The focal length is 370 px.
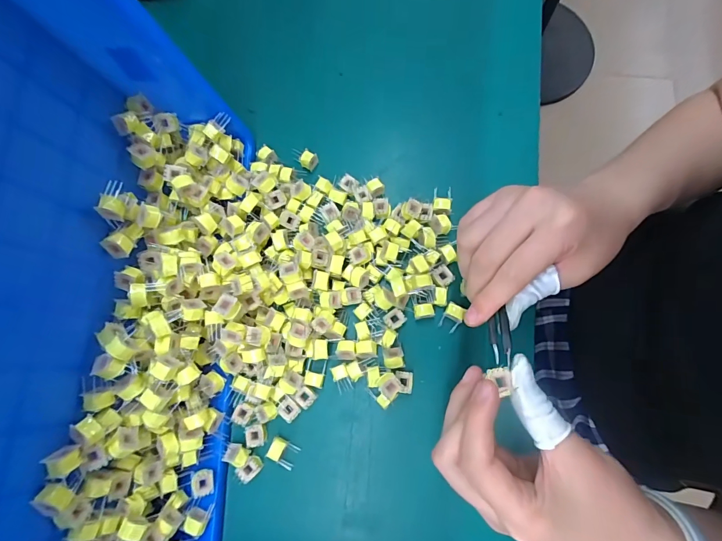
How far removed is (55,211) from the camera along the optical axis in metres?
0.230

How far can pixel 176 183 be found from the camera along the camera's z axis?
28.2 centimetres

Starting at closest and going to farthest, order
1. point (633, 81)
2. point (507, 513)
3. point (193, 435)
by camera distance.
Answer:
1. point (507, 513)
2. point (193, 435)
3. point (633, 81)

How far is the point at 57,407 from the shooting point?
227 mm

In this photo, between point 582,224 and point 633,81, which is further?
point 633,81

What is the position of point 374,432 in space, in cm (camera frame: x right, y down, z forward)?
(1.0, 12.9, 29.5)

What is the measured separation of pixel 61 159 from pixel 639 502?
40.5 cm

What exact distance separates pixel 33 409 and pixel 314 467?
0.187 meters

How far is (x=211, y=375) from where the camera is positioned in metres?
0.291

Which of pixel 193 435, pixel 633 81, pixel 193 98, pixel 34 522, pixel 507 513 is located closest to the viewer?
pixel 507 513

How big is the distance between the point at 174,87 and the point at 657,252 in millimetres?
410

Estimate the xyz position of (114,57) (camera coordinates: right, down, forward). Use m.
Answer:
(-0.169, -0.146, 0.253)

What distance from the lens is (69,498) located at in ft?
0.702

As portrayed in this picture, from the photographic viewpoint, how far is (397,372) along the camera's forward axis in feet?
0.969

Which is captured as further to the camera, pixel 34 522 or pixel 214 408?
pixel 214 408

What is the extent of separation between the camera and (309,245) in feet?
1.009

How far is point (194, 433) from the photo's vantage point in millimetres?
270

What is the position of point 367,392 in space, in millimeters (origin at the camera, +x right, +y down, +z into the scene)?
(5, 99, 298)

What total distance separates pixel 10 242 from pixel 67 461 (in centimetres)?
13.0

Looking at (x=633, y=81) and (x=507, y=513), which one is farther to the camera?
(x=633, y=81)

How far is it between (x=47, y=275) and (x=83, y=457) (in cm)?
11.3

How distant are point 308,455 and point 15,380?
0.195 metres

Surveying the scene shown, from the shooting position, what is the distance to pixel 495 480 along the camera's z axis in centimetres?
19.0
